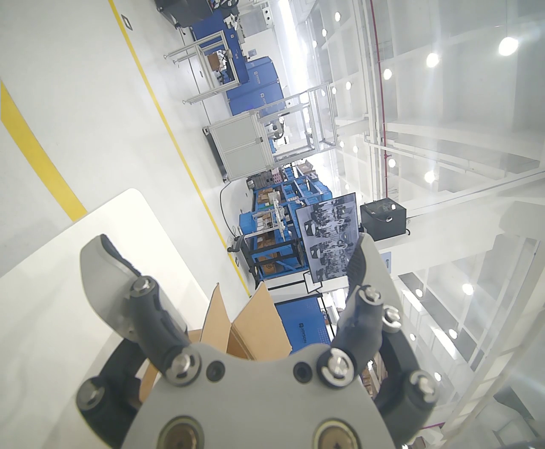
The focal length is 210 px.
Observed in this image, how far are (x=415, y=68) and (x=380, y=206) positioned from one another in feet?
10.259

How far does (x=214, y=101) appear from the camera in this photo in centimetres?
428.4

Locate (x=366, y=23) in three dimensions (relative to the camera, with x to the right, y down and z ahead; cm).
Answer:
(238.8, -460.6, 420.0)

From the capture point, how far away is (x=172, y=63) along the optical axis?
263.8 cm

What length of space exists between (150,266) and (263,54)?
7233mm

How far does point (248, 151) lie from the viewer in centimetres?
344.2

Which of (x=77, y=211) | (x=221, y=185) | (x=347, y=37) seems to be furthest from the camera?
(x=347, y=37)

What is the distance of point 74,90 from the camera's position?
1069mm

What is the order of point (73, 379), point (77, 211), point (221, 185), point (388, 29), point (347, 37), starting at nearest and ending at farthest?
1. point (73, 379)
2. point (77, 211)
3. point (221, 185)
4. point (388, 29)
5. point (347, 37)

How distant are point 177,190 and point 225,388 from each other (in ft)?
6.873

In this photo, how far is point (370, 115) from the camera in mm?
5050

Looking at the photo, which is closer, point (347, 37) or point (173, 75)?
point (173, 75)

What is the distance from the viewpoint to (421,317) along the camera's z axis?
4773 mm

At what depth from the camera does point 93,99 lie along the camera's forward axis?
1.206 metres

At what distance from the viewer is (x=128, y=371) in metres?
0.072

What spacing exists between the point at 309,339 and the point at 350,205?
7.623 ft

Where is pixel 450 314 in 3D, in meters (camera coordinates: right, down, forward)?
(4.342, 1.981, 4.367)

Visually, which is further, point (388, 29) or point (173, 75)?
point (388, 29)

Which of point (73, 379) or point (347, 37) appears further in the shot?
point (347, 37)

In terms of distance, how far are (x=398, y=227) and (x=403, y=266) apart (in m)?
0.789

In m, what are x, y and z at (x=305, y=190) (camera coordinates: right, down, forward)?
(1.152, -0.960, 5.172)

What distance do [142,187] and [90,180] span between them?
408 millimetres

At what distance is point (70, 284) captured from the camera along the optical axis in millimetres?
279
